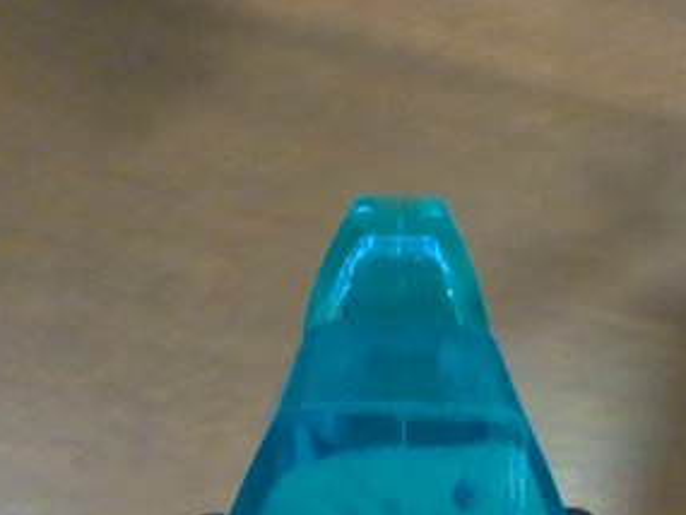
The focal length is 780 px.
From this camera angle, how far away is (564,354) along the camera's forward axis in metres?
0.305

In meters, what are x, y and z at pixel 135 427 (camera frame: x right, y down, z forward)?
(-0.077, 0.064, 0.299)

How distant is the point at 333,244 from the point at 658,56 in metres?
0.147

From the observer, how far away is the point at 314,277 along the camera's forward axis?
0.977ft

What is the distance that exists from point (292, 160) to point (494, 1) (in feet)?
0.320

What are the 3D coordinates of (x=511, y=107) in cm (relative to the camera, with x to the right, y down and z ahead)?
(6.5, -5.8, 29.8)

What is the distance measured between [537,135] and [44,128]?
0.183m

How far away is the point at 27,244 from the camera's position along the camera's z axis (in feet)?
0.962

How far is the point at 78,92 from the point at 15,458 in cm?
13.7

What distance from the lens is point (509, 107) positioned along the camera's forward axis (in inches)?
11.72

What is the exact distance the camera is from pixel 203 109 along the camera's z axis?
29.3cm

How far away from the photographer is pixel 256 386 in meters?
0.300

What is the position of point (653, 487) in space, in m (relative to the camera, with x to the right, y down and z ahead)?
(0.128, 0.094, 0.310)

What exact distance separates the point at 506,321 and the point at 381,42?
11.7 cm

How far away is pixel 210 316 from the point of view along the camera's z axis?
297 mm

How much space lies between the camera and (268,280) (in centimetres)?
29.8

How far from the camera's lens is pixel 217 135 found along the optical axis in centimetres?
29.4

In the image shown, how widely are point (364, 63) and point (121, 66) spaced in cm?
8.8
